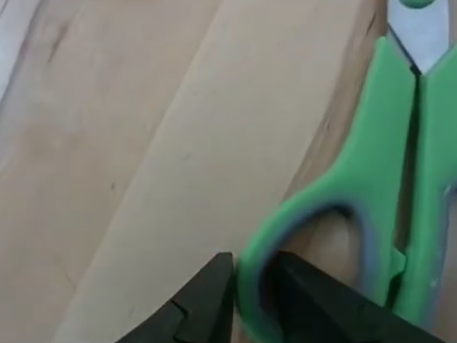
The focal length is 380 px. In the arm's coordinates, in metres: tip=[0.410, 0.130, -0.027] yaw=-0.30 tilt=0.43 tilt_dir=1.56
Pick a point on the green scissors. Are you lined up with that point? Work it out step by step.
Green scissors: pixel (428, 199)
Going straight down, the gripper lands at: (258, 266)
Offset right in the image: about 0.041 m
Offset up in the image: about 0.018 m
Image right, in the arm's axes = (cos(yaw), sin(yaw)) = (cos(-0.30), sin(-0.30)) = (0.955, -0.296)
Image up, in the arm's axes = (-sin(yaw), cos(yaw)) = (0.296, 0.955)
Move = offset right * image right + offset up * image up = 0.041 * (0.955, -0.296) + 0.018 * (0.296, 0.955) = (0.044, 0.005) m
Target = tip + move = (0.410, 0.130) + (0.044, 0.005) = (0.454, 0.135) m
Distance to move = sqrt(0.044^2 + 0.005^2) = 0.044 m
Lined up (within 0.02 m)? 0.044 >= 0.02, so no
